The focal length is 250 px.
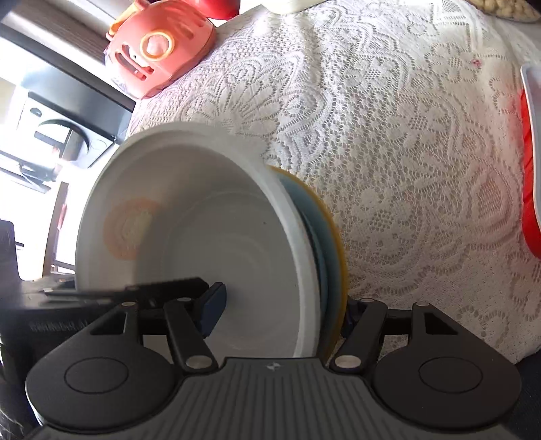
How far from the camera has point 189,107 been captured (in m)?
0.330

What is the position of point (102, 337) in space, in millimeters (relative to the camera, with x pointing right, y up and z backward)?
(-51, -32, -56)

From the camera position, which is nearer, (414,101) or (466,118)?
(466,118)

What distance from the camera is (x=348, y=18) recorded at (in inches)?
9.19

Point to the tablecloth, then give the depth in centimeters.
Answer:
(405, 152), 17.1 centimeters

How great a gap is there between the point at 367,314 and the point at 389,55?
0.830ft

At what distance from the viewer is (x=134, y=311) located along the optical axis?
76mm

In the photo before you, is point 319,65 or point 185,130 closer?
point 185,130

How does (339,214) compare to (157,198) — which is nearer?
(157,198)

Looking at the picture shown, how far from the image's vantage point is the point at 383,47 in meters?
0.200

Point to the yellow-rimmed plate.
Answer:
(333,237)

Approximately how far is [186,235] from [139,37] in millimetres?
380

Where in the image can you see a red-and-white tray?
(531,169)

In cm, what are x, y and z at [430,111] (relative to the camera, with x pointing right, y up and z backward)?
(13.1, 9.7, -16.5)

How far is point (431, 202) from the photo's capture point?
15.5cm

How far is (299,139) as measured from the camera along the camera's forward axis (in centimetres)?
22.0

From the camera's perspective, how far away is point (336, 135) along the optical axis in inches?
8.00

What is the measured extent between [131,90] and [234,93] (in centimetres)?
26.7

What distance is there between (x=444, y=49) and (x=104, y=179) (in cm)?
31.0

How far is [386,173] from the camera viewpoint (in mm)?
177

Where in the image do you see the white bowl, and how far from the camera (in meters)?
(202, 237), 0.145 meters

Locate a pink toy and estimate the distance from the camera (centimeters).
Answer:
(158,50), 30.8 centimeters
